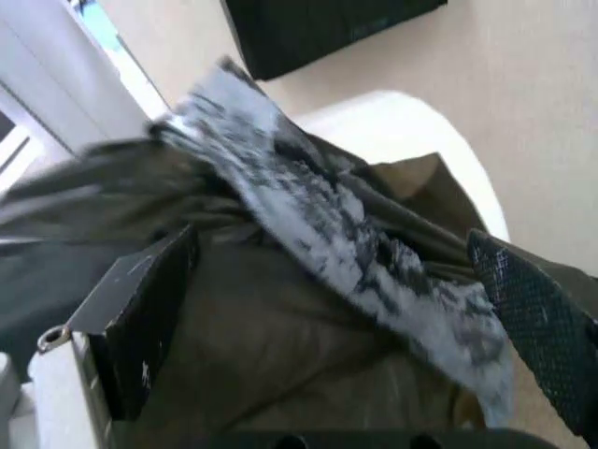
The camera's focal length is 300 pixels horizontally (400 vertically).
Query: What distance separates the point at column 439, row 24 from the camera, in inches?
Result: 12.6 inches
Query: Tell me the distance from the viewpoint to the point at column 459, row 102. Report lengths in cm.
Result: 36.3 centimetres
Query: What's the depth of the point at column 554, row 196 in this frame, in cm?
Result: 37.6 centimetres
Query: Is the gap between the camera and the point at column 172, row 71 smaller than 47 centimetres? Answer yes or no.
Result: No
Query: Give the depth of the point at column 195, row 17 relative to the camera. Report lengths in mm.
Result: 510 millimetres
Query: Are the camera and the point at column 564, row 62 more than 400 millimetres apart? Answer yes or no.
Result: No
